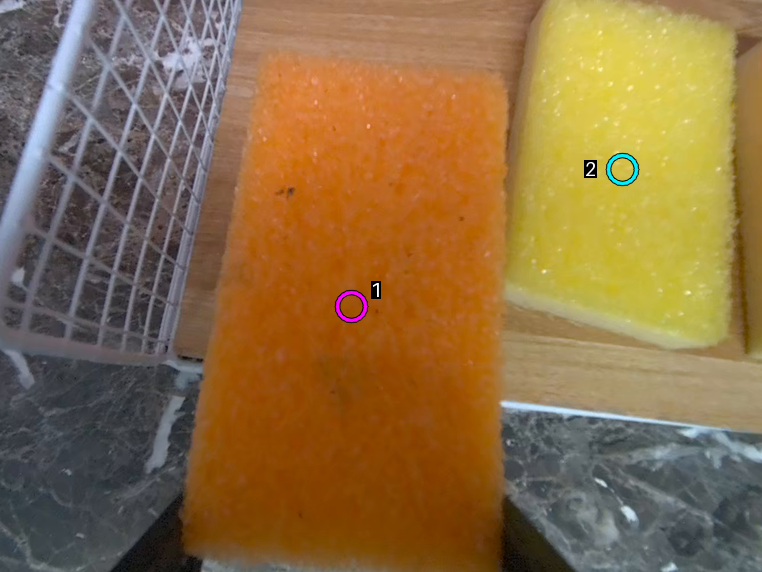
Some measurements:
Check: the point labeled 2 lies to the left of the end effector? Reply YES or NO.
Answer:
NO
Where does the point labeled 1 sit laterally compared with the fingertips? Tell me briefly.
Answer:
Best guess: 0.5cm right.
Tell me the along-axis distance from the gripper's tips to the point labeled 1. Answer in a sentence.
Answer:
The point labeled 1 is 1.5cm ahead.
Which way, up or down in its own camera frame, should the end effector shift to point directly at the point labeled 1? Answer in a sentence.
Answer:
Head up to aim at the point labeled 1.
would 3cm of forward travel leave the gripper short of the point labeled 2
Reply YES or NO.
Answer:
YES
